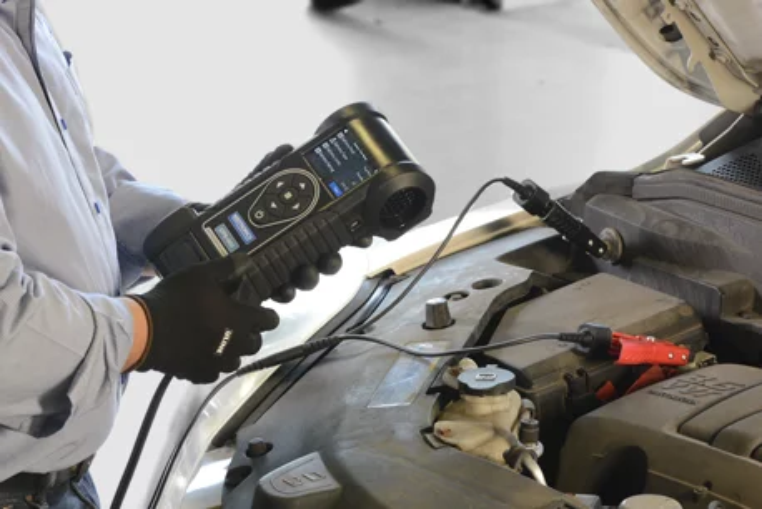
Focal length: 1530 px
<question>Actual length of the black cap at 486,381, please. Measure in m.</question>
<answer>0.06 metres</answer>
